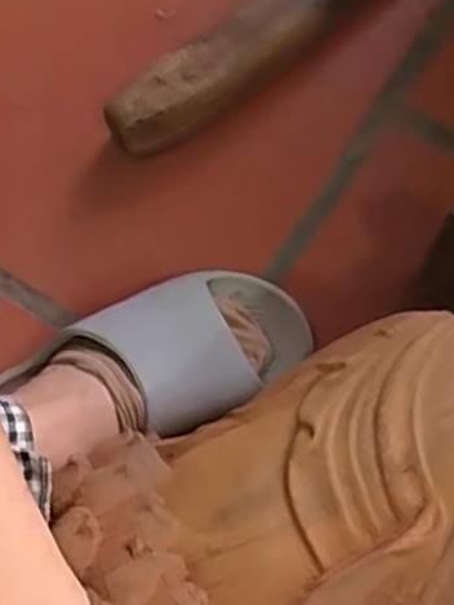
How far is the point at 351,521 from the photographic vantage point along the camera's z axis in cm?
30.7

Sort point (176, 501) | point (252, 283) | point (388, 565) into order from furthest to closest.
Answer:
point (252, 283) > point (176, 501) > point (388, 565)

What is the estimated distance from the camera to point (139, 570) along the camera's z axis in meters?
0.293

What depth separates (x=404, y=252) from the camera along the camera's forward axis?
21.79 inches

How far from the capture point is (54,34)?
0.611 m

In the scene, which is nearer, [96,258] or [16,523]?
[16,523]

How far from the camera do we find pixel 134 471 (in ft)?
1.122

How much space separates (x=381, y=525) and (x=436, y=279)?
214 millimetres

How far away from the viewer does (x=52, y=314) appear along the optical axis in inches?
21.99

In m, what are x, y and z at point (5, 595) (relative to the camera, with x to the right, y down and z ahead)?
(-0.065, 0.086, 0.229)

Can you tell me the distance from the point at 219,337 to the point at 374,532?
0.209 metres

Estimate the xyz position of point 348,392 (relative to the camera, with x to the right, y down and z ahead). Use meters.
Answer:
(0.054, 0.040, 0.343)

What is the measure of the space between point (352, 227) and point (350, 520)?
0.958ft

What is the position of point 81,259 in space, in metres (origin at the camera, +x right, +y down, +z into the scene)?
(-0.109, -0.032, 0.583)

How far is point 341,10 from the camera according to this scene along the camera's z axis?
23.39 inches

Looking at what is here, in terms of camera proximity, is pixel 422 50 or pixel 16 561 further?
pixel 422 50

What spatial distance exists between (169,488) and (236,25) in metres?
0.360

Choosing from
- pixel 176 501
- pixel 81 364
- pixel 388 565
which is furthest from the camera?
pixel 81 364

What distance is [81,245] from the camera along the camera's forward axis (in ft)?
1.904

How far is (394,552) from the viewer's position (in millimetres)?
296

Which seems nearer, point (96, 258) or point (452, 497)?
point (452, 497)

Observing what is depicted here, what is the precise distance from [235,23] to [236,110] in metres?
0.061

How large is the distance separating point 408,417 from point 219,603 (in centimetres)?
10.6
